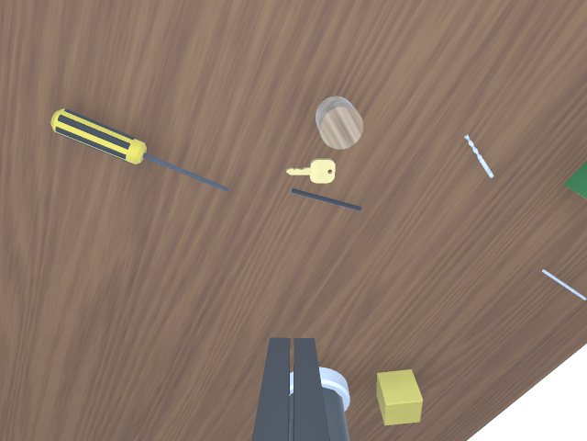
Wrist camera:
The distance from the camera to the cylinder at x=338, y=123 is 256 mm.
Straight-line distance, point x=344, y=30 to point x=440, y=341: 349 mm.
When the block at x=399, y=397 and the key at x=317, y=170 are compared by camera distance, the farther is the block.
Comparing how far point x=440, y=341 and point x=249, y=154 are from the camera, the nearer is point x=249, y=154.
The camera is separated from the screwdriver at x=111, y=141 by 271 mm.
Measured point to point, point x=462, y=190 and the screwdriver at x=111, y=141 are 294 mm apart.
The block at x=399, y=397 and the key at x=317, y=170 sit about 286 mm from each other.
